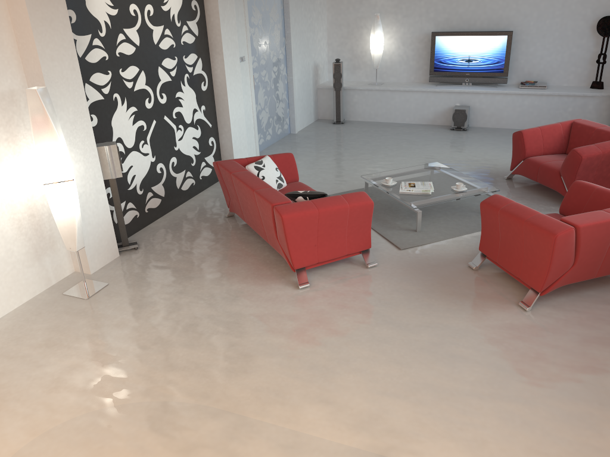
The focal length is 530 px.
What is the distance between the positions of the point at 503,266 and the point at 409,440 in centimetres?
204

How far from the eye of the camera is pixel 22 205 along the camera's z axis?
4445 millimetres

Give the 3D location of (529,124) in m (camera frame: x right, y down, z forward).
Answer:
(3.85, -1.79, 9.04)

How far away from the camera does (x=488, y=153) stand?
792cm

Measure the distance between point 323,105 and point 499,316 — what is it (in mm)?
7058

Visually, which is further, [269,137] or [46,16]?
[269,137]

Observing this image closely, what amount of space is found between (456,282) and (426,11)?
6.65 metres

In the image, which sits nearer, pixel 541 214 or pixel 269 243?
pixel 541 214

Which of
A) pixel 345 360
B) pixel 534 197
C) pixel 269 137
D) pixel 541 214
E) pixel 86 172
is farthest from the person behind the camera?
pixel 269 137

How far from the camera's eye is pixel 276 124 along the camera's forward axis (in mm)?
8971

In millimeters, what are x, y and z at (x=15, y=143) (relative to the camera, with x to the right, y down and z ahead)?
(-2361, -698, 4312)

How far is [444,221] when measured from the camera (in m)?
5.73

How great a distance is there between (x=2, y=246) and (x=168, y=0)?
3225 mm

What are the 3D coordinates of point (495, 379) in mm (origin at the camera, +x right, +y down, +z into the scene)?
(1248, 991, 3453)

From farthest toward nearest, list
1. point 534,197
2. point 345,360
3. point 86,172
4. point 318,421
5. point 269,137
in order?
point 269,137
point 534,197
point 86,172
point 345,360
point 318,421

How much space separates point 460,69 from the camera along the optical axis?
945 centimetres

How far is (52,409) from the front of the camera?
3374mm

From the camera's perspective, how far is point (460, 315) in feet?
13.6

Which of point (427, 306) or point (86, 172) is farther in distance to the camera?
point (86, 172)

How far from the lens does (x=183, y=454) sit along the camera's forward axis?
3004mm

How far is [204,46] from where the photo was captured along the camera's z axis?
259 inches

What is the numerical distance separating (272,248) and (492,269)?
2105 mm

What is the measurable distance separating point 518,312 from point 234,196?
294 centimetres
